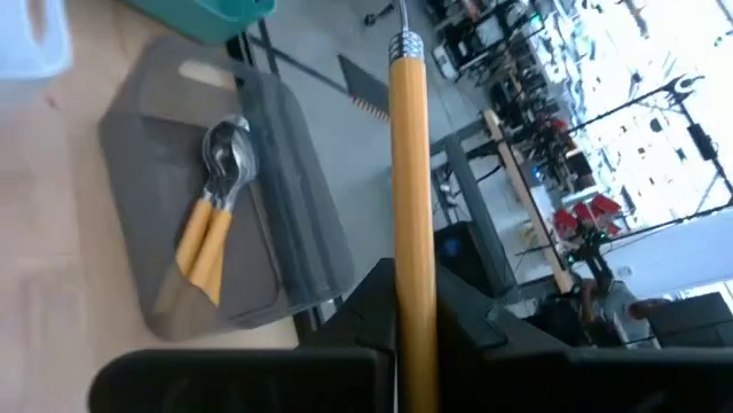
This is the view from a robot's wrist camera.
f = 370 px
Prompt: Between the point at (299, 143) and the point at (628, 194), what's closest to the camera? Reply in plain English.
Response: The point at (299, 143), it seems.

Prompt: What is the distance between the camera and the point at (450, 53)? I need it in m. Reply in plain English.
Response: 5.115m.

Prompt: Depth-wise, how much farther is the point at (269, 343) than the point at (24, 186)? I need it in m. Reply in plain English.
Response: About 0.096m.

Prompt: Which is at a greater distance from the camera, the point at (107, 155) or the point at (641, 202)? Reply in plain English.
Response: The point at (641, 202) is deeper.

